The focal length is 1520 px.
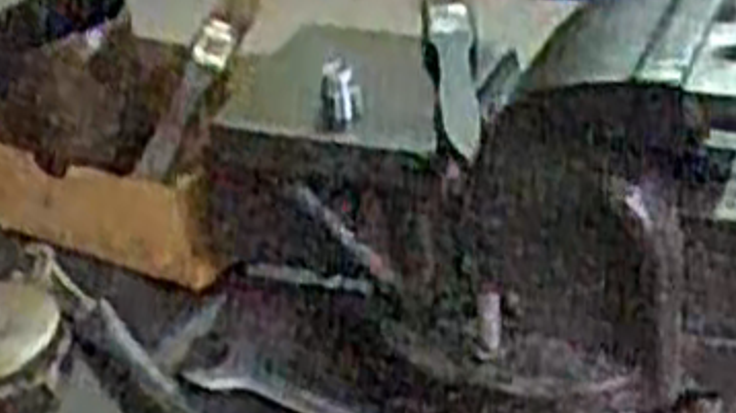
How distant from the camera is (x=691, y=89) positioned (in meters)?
0.534

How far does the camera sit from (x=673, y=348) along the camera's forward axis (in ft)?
2.021

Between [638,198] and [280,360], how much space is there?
0.176 m

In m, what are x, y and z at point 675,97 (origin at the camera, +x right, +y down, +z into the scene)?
(0.108, -0.038, 0.534)

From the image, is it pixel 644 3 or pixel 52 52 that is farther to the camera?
pixel 52 52

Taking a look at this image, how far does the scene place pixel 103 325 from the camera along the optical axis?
0.694m

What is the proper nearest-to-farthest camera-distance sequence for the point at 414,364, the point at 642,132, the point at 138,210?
the point at 642,132, the point at 414,364, the point at 138,210

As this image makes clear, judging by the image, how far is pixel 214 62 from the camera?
2.641 ft

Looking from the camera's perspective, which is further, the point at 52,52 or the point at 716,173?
the point at 52,52

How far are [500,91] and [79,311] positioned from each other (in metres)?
0.225

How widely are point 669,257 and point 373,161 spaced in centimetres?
12.2

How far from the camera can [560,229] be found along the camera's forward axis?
593 millimetres

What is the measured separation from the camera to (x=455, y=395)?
62.1 centimetres

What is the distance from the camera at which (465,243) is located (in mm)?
608

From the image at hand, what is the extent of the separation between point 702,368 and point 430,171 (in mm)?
141

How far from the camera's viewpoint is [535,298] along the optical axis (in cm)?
60.9

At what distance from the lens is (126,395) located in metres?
0.659

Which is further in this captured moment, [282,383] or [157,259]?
[157,259]

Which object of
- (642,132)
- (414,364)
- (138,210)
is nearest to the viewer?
(642,132)

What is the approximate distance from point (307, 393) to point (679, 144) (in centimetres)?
19.3

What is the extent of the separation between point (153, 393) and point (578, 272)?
19.2 cm

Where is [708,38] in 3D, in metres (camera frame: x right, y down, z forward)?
(0.125, -0.062, 0.556)

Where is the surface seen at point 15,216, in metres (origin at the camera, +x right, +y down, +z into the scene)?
(-0.176, 0.005, 0.769)
